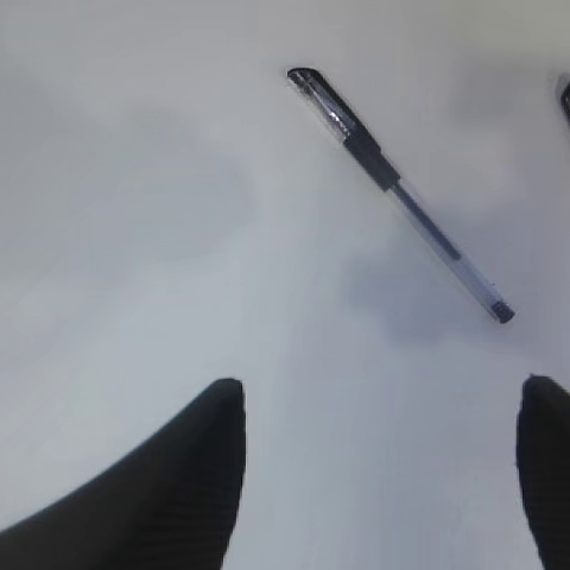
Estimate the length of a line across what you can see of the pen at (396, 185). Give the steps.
Real size: about 15.0 cm
Endpoints: (296, 68), (510, 318)
Size in pixels = sqrt((510 - 296)^2 + (318 - 68)^2) = 329 px
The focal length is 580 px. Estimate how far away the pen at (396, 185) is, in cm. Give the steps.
Depth = focal length * real size / size in pixels = 580 * 15.0 / 329 = 26.4 cm
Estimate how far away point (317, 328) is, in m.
0.262
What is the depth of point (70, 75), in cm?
24.9
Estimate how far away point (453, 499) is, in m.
0.268
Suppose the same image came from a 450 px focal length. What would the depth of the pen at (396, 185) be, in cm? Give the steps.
Depth = focal length * real size / size in pixels = 450 * 15.0 / 329 = 20.5 cm
